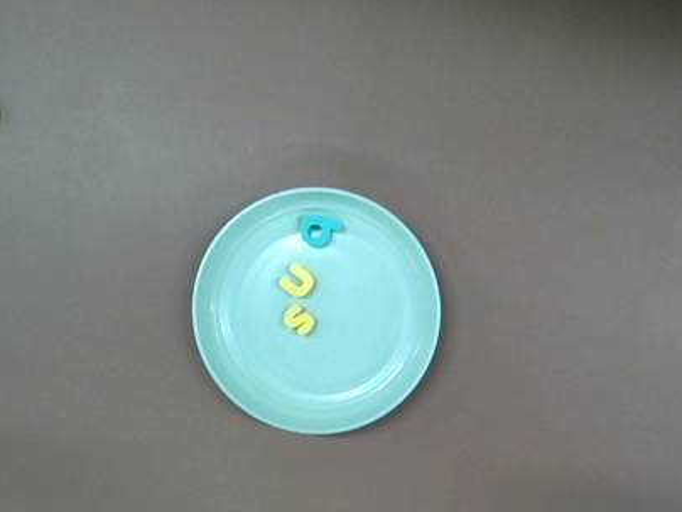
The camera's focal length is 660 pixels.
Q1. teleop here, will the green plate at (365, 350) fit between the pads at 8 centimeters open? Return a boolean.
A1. false

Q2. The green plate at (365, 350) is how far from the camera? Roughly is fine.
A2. approximately 0.55 meters

